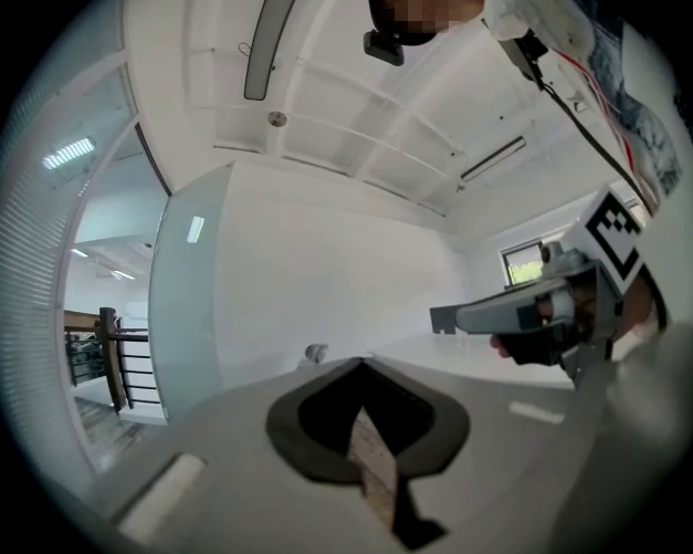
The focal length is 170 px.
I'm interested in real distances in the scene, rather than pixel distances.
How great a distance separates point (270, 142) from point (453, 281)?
3.783m

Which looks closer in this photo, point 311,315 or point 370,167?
point 311,315

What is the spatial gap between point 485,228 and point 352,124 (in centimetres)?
304.8

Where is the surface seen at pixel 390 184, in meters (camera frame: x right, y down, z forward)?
(0.829, -1.769, 2.854)

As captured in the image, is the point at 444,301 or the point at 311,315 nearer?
the point at 311,315

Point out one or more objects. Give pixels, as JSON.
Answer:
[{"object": "pale panel", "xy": [182, 315]}]

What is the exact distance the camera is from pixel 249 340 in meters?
1.378

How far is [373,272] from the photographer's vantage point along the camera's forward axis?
2.112 m

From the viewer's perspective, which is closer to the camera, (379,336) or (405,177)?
(379,336)

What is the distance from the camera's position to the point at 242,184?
1725 millimetres

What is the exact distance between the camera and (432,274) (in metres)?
2.602

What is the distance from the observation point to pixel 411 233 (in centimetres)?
266.1

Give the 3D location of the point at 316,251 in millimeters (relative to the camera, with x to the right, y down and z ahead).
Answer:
(-342, -292, 1879)

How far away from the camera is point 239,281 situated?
1.465 metres

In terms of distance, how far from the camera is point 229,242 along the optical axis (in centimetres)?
150.2

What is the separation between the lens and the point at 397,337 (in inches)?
79.20

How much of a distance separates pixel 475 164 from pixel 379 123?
1768 millimetres

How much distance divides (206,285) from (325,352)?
0.968 metres
